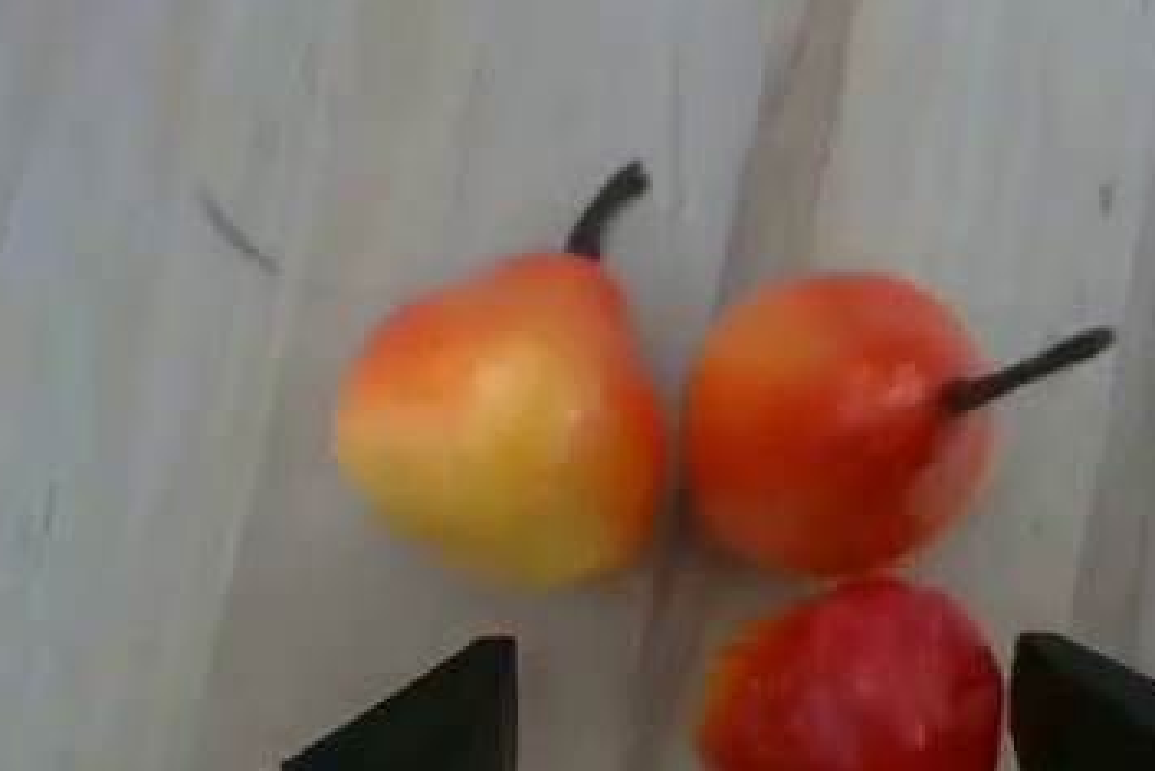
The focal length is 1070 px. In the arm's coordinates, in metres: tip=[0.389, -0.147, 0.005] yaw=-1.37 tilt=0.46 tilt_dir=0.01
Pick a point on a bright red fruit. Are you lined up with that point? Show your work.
Bright red fruit: pixel (854, 700)
Going straight down, the gripper lands at: (759, 671)
Error right in the image ≈ 0.006 m
Error up in the image ≈ -0.001 m
Image right, in the arm's axes = (cos(yaw), sin(yaw)) = (cos(-1.37), sin(-1.37)) = (0.199, -0.980)
Image up, in the arm's axes = (-sin(yaw), cos(yaw)) = (0.980, 0.199)
Move = error right * image right + error up * image up = 0.006 * (0.199, -0.980) + (-0.001) * (0.980, 0.199) = (0.000, -0.006) m
Target = tip + move = (0.389, -0.147) + (0.000, -0.006) = (0.389, -0.153) m
Length of the move = sqrt(0.000^2 + (-0.006)^2) = 0.006 m
Lined up (within 0.02 m)? 0.006 < 0.02, so yes
